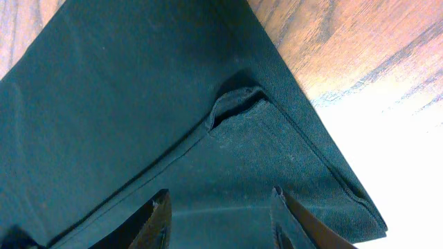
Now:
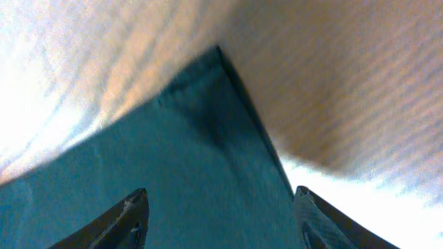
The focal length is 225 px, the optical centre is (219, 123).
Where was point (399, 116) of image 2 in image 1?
out of view
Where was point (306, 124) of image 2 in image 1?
out of view
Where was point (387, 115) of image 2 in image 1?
out of view
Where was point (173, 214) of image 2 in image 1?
[126, 102]
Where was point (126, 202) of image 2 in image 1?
on the gripper
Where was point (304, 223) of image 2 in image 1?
on the gripper
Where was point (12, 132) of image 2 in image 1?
out of view
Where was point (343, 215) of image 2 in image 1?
on the gripper
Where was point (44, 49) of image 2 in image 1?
out of view
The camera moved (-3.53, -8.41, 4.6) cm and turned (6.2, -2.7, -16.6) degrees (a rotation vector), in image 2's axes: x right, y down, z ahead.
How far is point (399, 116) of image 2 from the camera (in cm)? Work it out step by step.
Same point in image 1: out of view, so can't triangulate
Estimated depth: about 10.5 cm
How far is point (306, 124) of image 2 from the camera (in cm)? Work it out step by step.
Same point in image 1: out of view, so can't triangulate
Estimated depth: about 12.1 cm
